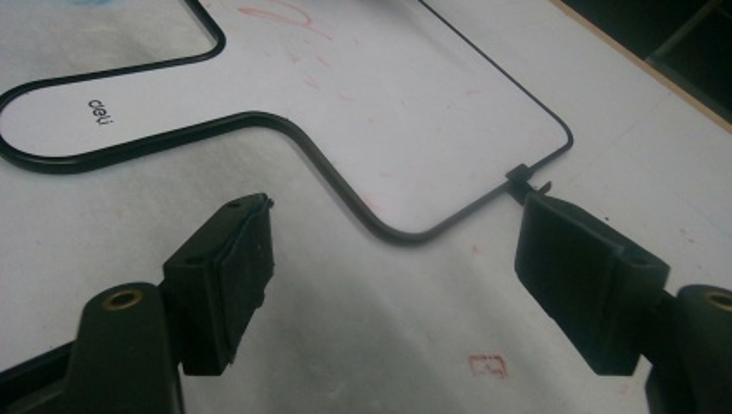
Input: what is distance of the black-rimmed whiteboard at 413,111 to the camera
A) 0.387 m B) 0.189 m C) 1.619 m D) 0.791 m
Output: B
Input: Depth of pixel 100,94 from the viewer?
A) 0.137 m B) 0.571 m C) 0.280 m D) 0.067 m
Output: A
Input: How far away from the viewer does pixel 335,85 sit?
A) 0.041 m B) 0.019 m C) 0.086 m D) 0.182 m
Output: D
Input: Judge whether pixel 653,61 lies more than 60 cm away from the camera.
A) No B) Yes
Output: B
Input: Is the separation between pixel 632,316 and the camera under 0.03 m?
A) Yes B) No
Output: B
